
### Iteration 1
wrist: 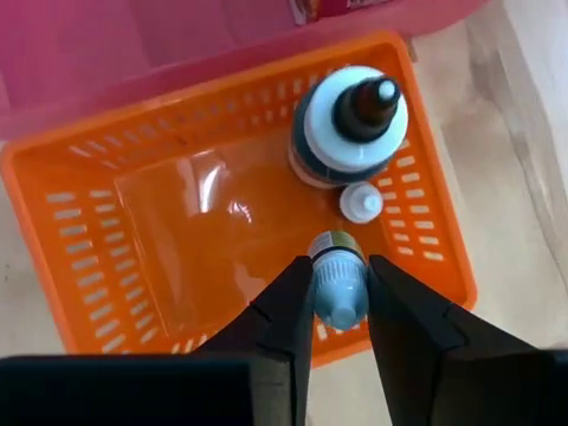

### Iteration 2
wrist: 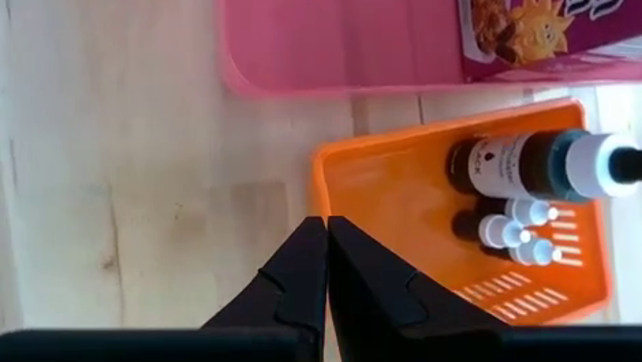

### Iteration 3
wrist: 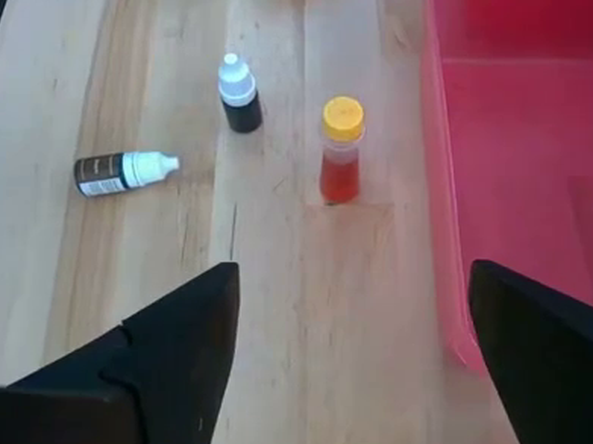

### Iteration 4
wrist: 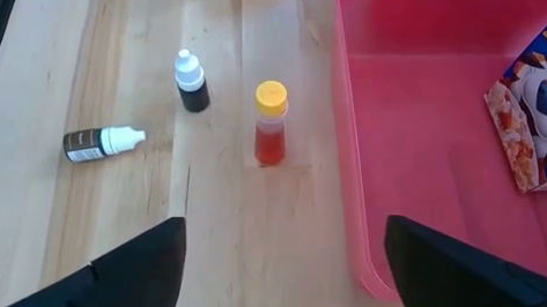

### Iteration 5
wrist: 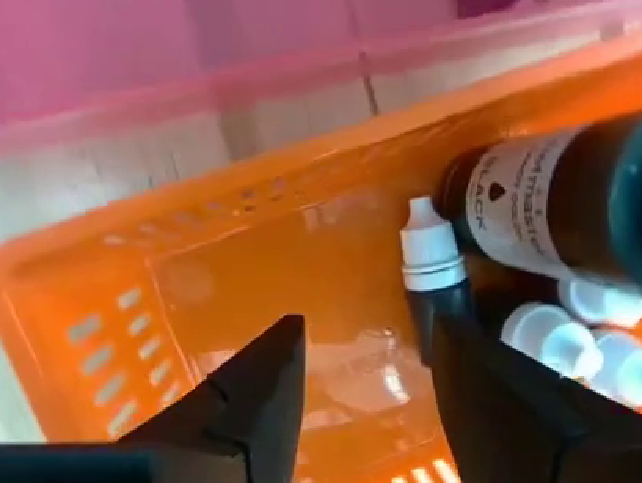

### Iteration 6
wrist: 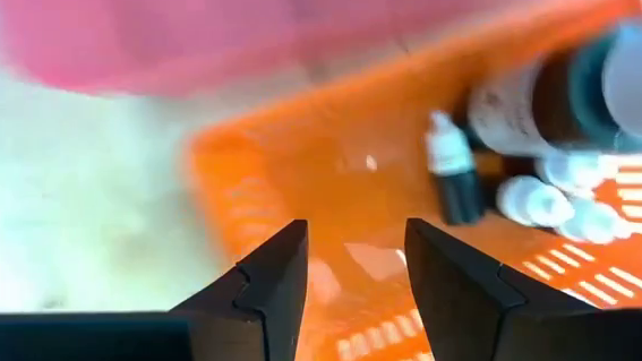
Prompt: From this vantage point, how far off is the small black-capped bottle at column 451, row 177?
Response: around 151 millimeters

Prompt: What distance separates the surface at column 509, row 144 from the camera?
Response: around 125 millimeters

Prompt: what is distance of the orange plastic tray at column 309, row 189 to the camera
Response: around 164 millimeters

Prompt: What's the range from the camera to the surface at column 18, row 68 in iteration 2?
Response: around 196 millimeters

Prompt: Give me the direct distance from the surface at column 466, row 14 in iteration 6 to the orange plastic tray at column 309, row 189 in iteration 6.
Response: around 107 millimeters

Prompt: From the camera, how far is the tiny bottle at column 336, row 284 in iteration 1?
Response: around 96 millimeters

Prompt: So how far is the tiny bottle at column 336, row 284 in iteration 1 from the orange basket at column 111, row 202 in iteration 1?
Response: around 135 millimeters

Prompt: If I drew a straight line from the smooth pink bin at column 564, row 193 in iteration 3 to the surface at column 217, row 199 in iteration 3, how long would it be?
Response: around 173 millimeters

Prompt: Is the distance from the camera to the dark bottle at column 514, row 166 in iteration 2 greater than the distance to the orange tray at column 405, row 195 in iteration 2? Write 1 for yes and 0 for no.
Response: 0

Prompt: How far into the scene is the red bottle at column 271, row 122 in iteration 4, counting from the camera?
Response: around 200 millimeters

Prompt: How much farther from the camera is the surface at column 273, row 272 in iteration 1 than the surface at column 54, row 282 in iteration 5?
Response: 100 millimeters

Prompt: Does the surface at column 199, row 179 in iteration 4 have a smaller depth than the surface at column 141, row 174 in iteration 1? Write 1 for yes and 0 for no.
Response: 0

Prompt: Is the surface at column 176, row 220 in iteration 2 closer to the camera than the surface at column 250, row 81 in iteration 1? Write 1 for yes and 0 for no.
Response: 0

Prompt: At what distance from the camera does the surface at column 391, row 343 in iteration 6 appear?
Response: around 152 millimeters

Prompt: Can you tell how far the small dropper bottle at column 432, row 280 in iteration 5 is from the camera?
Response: around 140 millimeters

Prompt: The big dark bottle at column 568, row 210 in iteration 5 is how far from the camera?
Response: around 91 millimeters

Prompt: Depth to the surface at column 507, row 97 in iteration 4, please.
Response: around 239 millimeters

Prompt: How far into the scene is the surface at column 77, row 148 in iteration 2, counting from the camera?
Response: around 206 millimeters

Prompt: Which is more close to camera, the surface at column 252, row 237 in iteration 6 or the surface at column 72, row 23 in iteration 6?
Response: the surface at column 252, row 237 in iteration 6

